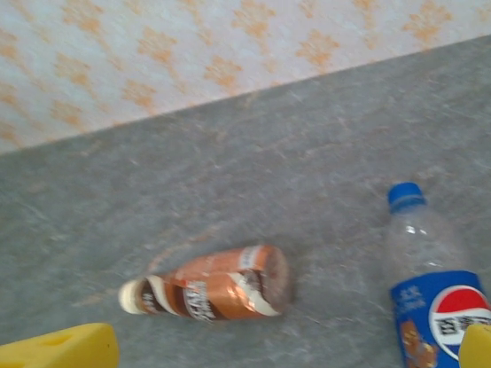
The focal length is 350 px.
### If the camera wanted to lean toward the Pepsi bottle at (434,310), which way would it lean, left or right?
right

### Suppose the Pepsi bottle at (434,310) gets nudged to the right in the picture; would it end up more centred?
no

